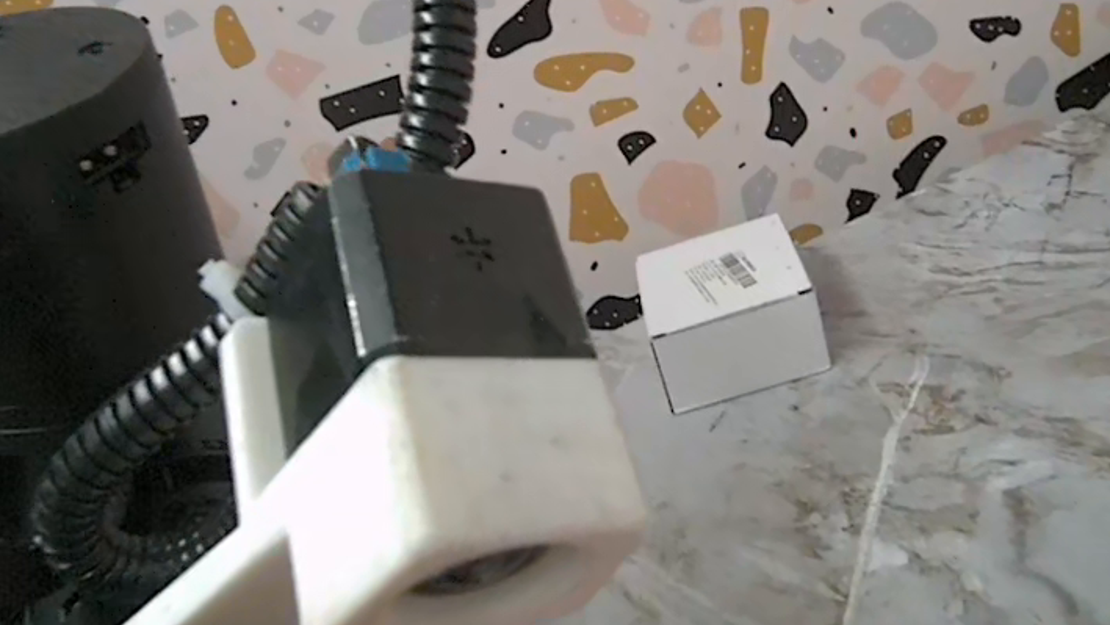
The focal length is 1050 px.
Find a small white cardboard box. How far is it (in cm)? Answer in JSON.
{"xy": [735, 317], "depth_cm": 56.1}
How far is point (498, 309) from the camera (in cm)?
12.1
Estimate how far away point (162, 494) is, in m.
0.178
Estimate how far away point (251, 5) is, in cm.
62.2
